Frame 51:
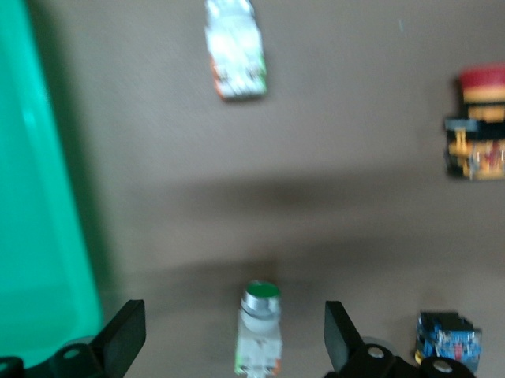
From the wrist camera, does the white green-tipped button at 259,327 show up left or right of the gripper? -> Right
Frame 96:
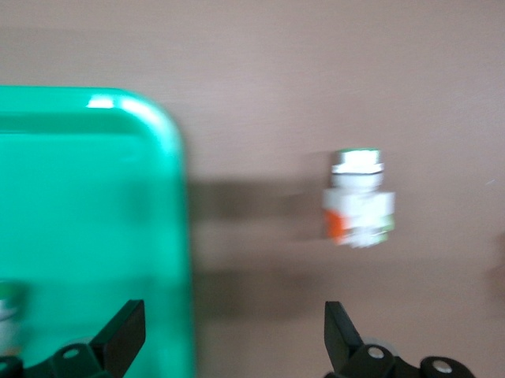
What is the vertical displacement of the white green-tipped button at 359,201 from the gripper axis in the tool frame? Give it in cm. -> Up: 5.4 cm
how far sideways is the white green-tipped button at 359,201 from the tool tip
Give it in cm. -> Right: 7.7 cm
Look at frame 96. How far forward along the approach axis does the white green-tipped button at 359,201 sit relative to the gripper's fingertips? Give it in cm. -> 3.5 cm
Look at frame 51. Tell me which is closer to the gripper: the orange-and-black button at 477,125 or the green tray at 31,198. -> The green tray
